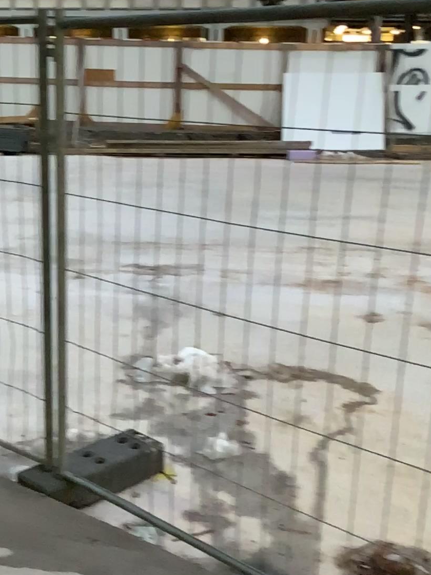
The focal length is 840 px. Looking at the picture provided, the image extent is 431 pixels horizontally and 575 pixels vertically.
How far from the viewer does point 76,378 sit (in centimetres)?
337

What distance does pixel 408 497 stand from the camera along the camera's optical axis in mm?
3645

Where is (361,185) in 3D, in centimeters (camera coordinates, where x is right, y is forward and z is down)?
(39, 232, -27)

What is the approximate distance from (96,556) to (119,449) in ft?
1.80

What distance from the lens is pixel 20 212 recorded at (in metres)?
3.41

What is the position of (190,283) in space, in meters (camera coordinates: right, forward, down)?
(-0.08, 2.82, -0.01)

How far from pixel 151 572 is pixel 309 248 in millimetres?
1223

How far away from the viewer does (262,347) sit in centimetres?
266

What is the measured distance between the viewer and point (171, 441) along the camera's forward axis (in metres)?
4.01

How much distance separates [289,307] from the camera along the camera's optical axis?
2556mm

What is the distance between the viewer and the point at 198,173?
2.73 m

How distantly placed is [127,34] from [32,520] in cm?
182

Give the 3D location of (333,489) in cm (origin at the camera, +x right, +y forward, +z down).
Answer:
(53, 375, 90)

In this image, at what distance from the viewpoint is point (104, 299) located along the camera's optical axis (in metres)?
3.16

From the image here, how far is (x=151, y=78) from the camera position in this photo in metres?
2.85
